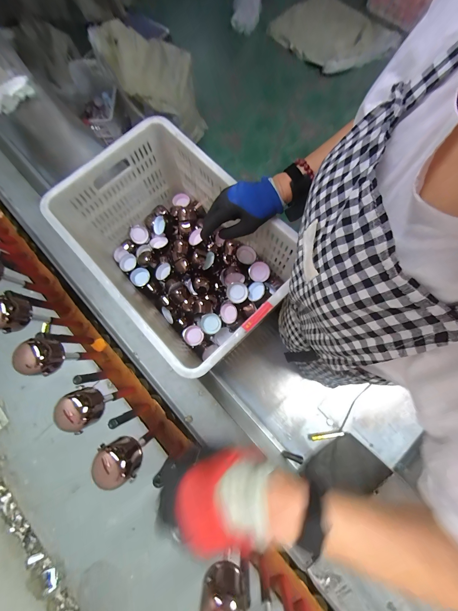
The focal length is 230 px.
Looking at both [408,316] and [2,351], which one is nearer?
[408,316]

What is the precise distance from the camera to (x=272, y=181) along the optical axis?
0.438m

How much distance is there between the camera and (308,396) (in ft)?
2.329

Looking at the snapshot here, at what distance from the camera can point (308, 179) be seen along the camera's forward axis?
1.359ft

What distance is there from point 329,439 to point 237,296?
19.36 inches

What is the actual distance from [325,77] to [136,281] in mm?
2489

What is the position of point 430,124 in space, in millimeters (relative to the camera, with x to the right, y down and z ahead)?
(153, -137, 172)

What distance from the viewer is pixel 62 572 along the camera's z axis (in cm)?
47.7

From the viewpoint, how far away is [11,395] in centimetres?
55.4

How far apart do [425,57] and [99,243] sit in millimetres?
757

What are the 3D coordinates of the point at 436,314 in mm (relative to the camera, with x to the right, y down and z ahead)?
(142, 6, 156)

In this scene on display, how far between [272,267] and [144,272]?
0.389m

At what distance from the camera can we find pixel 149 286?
0.699 metres

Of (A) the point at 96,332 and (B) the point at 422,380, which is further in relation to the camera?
(A) the point at 96,332

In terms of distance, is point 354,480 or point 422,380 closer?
point 422,380

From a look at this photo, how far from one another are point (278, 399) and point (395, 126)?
68.1 cm

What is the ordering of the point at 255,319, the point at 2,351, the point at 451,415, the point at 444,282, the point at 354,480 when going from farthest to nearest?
1. the point at 2,351
2. the point at 354,480
3. the point at 255,319
4. the point at 451,415
5. the point at 444,282

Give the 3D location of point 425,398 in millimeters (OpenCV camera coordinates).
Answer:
(159, 75, 185)

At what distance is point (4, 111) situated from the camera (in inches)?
42.00

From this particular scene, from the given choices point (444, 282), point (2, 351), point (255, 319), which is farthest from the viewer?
point (2, 351)

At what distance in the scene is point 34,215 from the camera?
24.91 inches

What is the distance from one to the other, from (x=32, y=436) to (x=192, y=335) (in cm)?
44.1

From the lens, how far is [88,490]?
49.8 centimetres
